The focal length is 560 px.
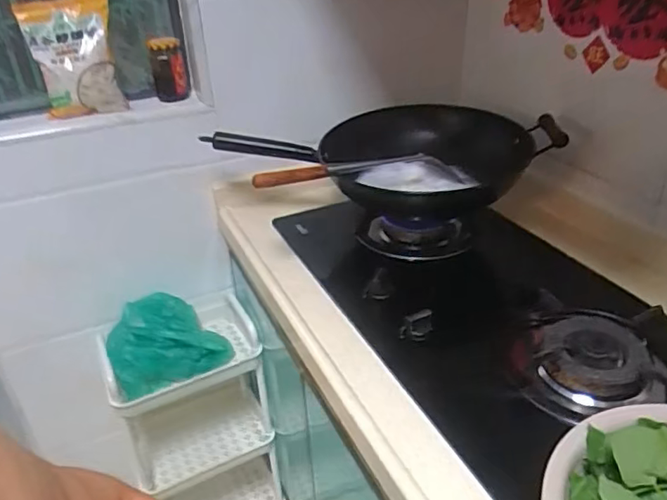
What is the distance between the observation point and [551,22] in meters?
1.083

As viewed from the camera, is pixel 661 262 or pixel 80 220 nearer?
pixel 661 262

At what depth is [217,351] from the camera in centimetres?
116.0

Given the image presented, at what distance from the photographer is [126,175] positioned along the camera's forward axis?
1170mm

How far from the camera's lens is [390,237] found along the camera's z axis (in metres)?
1.031

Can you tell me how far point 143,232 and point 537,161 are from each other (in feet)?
2.752

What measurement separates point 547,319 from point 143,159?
2.718 feet

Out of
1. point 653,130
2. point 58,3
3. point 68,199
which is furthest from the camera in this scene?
point 68,199

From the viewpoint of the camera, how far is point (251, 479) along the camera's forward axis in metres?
1.511

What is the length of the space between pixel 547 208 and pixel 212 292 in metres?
0.748

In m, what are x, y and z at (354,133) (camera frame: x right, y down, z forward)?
(0.043, -0.237, 1.129)

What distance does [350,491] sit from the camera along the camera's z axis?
140.6 centimetres

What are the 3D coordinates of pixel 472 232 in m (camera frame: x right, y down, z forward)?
(0.260, -0.033, 1.032)

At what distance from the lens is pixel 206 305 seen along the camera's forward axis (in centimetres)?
128.8

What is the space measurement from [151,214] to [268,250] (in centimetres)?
32.2

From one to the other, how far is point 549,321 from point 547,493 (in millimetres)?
363

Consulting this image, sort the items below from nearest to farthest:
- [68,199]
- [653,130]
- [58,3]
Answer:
[653,130], [58,3], [68,199]

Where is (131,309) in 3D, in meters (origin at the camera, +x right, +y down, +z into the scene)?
(-0.404, 0.119, 1.134)

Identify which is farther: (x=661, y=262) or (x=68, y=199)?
(x=68, y=199)

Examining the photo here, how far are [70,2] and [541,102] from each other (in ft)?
3.175

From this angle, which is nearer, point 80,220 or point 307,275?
point 307,275

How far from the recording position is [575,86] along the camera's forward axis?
106.5 cm

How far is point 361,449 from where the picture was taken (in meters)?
0.651
